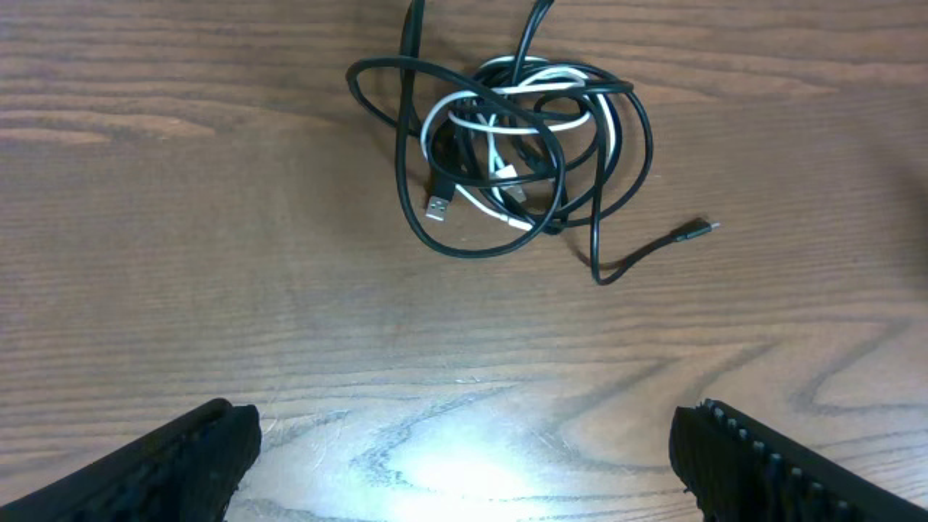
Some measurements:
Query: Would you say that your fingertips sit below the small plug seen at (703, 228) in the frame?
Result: Yes.
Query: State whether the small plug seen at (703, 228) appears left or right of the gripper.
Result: Right.
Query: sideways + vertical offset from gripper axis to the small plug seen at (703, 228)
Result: 16.3 cm right / 4.9 cm down.
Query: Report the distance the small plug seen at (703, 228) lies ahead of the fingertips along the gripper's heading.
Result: 23.0 cm.
